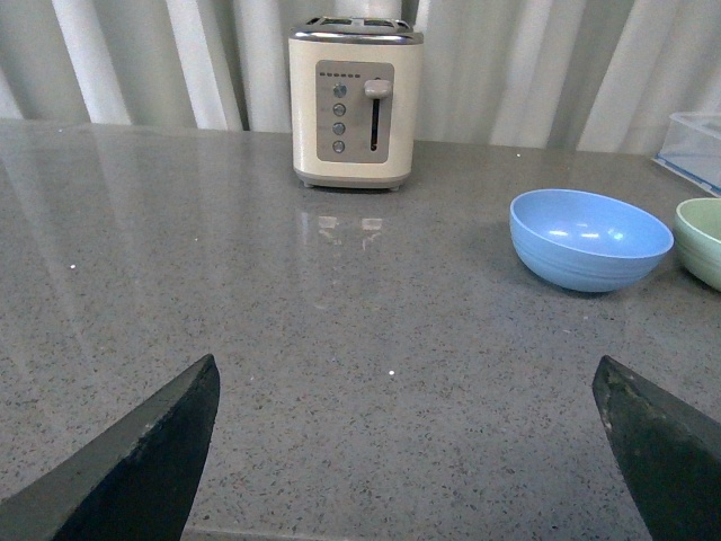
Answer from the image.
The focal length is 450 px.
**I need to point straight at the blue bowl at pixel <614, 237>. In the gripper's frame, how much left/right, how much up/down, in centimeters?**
right: 24.1; down: 11.6

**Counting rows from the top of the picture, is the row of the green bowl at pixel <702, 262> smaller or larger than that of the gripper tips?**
smaller

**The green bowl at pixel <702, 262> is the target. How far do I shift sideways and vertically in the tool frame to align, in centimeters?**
right: 29.7; down: 11.7

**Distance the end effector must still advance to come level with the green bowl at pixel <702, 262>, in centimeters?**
27.3

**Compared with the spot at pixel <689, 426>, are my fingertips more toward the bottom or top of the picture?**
top

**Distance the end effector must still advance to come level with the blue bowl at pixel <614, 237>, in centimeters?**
32.1

